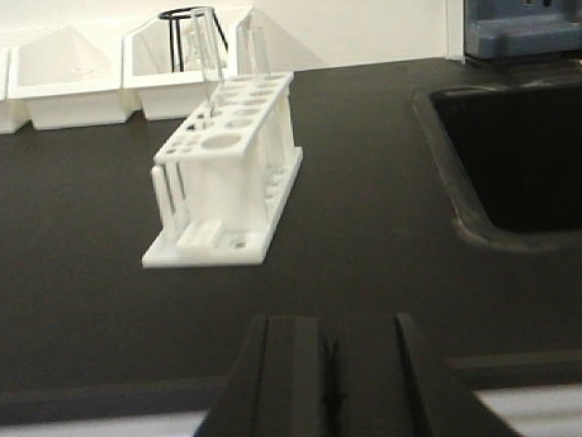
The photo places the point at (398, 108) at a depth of 80.1 cm.
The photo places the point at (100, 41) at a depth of 103.8 cm.
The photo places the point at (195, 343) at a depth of 41.8 cm.
